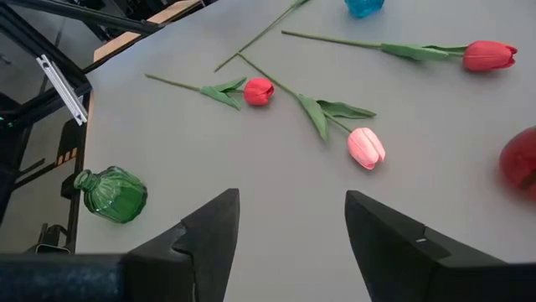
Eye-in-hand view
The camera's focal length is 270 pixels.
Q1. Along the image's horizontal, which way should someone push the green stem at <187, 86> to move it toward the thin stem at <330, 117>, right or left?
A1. right

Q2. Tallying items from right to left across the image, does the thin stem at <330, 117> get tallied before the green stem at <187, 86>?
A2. yes

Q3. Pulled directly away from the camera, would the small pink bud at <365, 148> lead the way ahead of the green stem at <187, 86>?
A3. no

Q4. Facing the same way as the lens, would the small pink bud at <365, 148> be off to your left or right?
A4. right

